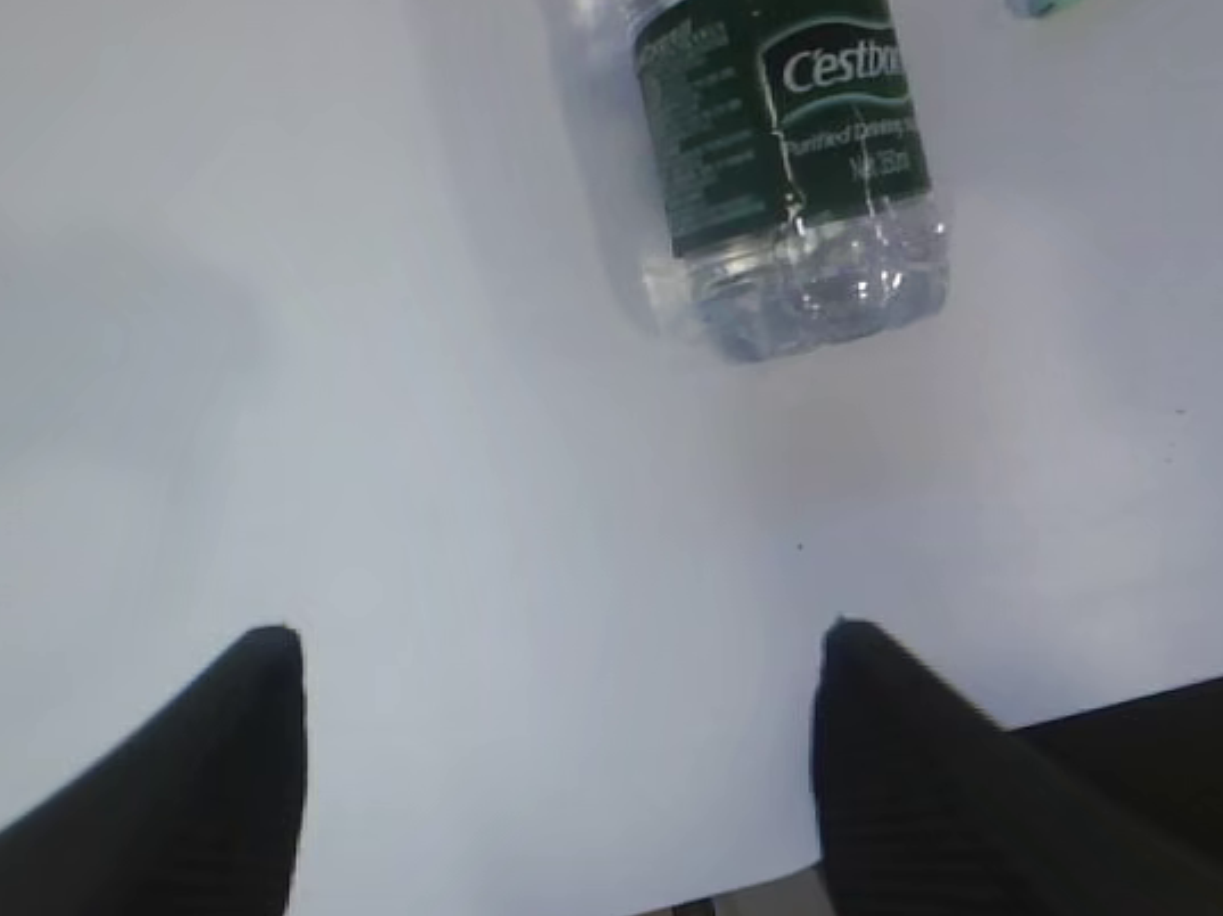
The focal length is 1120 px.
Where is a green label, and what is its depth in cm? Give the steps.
Location: (777, 94)
Endpoints: (653, 127), (904, 69)
Apparent span = sqrt((904 - 653)^2 + (127 - 69)^2) = 258 px
Physical span: about 5.6 cm
Depth = focal length * physical span / apparent span = 1120 * 5.6 / 258 = 24.3 cm
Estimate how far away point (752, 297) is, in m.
0.253
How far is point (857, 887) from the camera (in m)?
0.107
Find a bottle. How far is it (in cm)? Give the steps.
Location: (807, 231)
Endpoints: (652, 134), (912, 103)
Apparent span = sqrt((912 - 652)^2 + (134 - 103)^2) = 262 px
Physical span: about 5.8 cm
Depth = focal length * physical span / apparent span = 1120 * 5.8 / 262 = 24.8 cm
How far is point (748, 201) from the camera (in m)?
0.246
